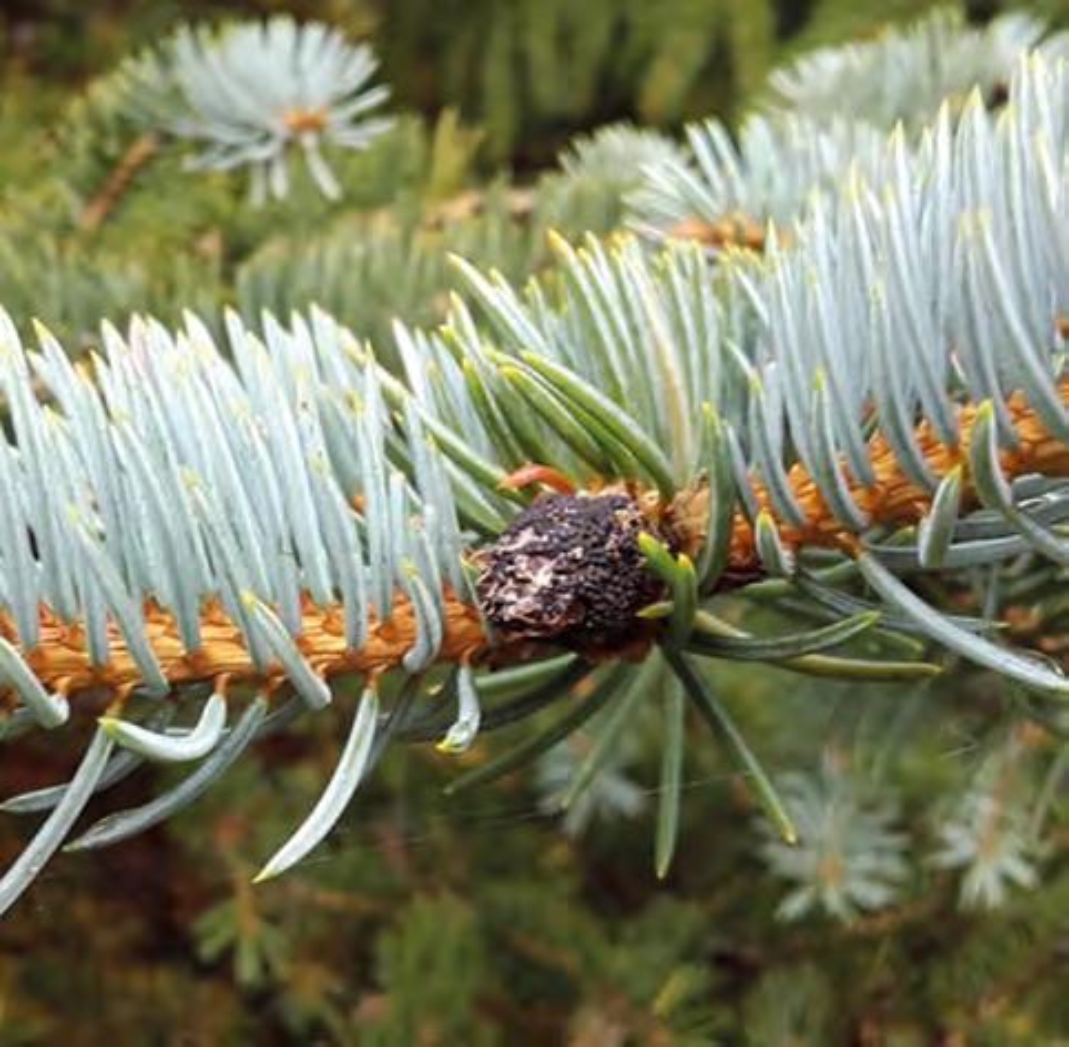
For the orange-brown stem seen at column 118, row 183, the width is 4 mm.
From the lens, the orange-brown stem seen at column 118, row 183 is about 474 mm away.
